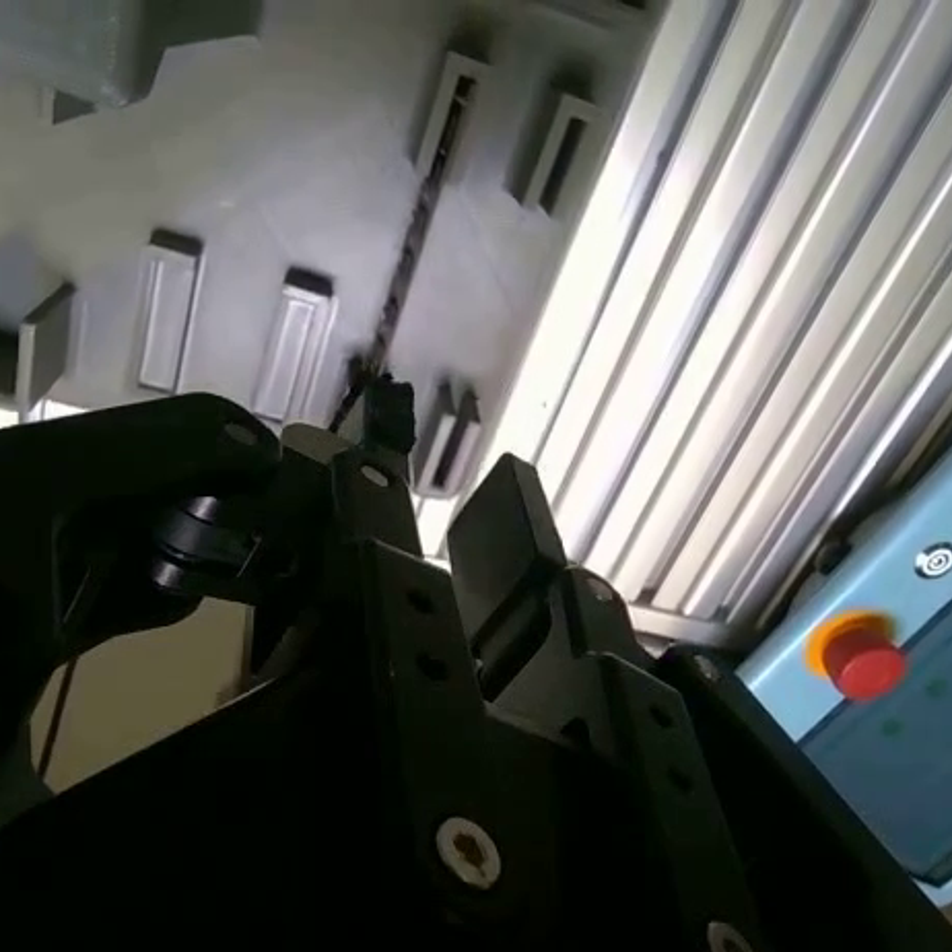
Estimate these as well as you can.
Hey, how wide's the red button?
Around 2.9 cm
